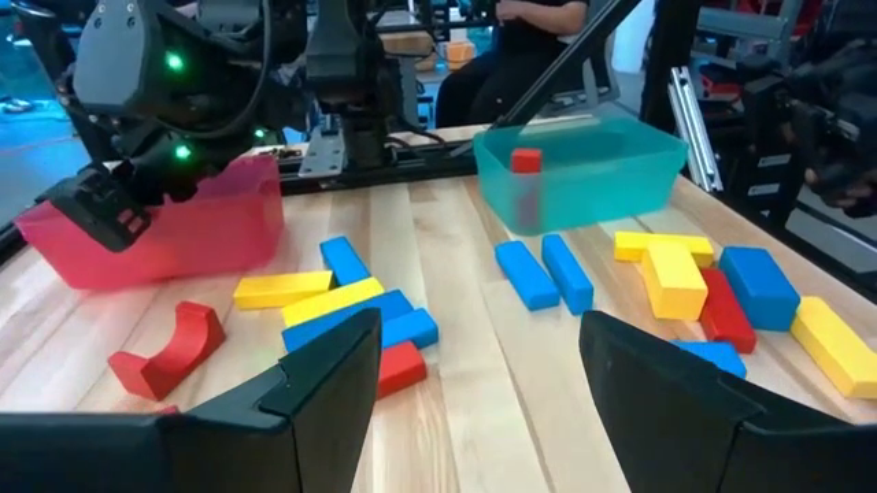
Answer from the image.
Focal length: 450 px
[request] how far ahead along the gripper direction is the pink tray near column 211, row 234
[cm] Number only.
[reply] 25.4
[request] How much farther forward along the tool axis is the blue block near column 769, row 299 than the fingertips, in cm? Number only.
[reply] 16.5
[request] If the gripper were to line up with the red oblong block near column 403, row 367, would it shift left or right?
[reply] left
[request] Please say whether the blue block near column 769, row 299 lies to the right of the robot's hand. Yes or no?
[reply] Yes.
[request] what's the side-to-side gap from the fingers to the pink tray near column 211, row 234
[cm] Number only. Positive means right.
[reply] -20.4
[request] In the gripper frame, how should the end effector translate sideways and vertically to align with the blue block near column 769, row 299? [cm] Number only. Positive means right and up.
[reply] 20.4, -7.3
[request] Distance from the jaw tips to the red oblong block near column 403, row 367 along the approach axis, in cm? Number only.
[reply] 13.7
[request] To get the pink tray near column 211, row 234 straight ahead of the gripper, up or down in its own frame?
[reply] down
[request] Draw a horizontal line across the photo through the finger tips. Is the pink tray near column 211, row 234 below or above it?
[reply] Above.
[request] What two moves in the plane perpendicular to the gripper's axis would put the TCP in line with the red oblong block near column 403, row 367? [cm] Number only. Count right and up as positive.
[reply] -3.5, -10.6
